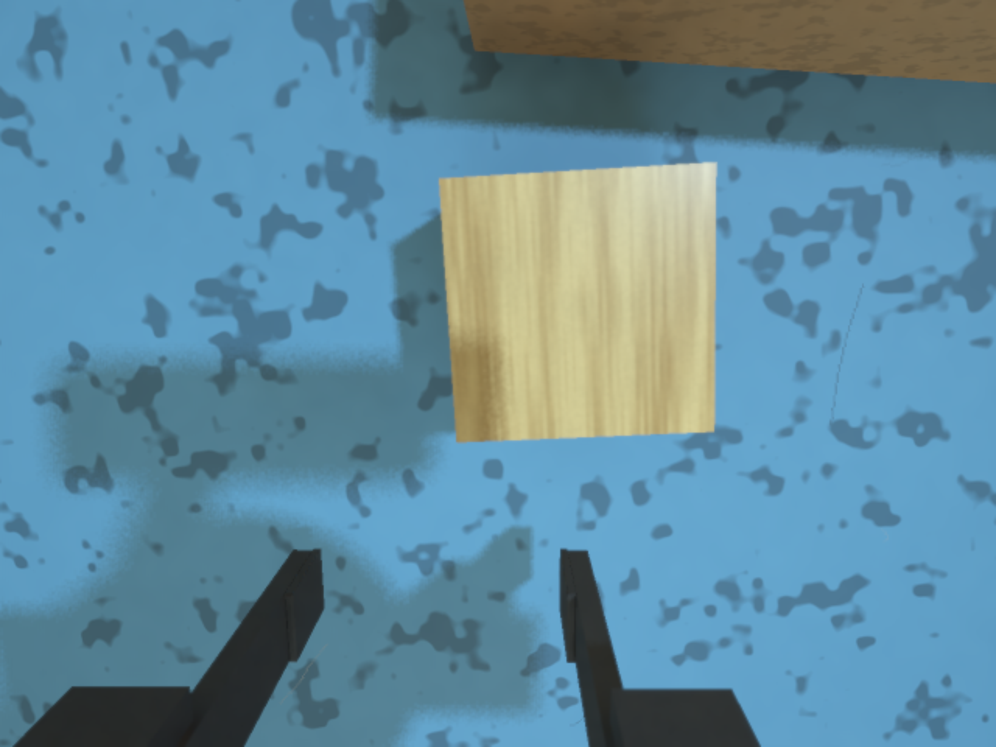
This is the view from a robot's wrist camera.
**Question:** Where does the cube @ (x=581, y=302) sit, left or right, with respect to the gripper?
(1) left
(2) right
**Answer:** 2

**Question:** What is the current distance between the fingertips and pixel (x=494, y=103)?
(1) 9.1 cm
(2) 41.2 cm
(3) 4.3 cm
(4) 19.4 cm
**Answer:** 1

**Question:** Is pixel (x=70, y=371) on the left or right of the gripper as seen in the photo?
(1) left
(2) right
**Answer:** 1

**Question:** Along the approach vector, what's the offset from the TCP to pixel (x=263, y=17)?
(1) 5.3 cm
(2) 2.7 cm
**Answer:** 2

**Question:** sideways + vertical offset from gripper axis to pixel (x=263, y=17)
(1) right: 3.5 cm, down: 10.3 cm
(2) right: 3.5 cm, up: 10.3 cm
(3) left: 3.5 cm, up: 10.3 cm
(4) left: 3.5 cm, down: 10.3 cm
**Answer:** 3

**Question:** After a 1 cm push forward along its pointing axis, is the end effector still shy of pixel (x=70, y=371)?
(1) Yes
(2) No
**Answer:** 1

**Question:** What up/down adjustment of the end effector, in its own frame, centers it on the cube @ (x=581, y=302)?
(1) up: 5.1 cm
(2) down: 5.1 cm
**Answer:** 1

